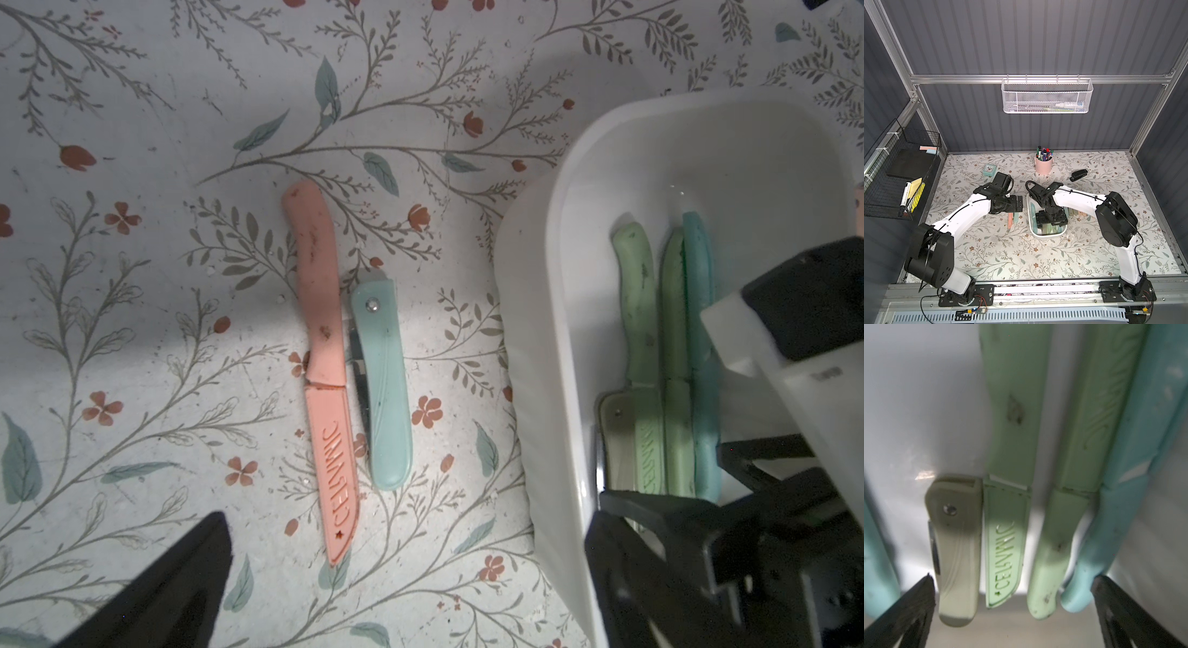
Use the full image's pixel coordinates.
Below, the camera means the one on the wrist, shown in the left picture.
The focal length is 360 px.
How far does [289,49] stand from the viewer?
158 millimetres

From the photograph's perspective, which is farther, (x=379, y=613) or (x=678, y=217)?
(x=678, y=217)

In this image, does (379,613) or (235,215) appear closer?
(235,215)

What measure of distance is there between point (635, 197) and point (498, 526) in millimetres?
193

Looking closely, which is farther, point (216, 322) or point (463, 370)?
point (463, 370)

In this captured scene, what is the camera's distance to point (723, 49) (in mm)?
234

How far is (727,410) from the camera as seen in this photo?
23.8 centimetres

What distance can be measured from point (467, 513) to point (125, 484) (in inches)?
6.47

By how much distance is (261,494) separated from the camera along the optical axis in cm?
16.6

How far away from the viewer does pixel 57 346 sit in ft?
0.450

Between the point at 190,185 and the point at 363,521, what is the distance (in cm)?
16.8

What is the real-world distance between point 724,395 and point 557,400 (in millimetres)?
162

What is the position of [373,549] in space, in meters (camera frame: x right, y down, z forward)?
(-0.031, 0.109, 0.185)

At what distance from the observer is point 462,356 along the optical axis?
0.194 meters

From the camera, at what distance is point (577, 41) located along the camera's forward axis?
7.97 inches

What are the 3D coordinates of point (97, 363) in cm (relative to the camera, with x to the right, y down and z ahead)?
(-14.1, 1.6, 14.2)

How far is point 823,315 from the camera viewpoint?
0.128 m
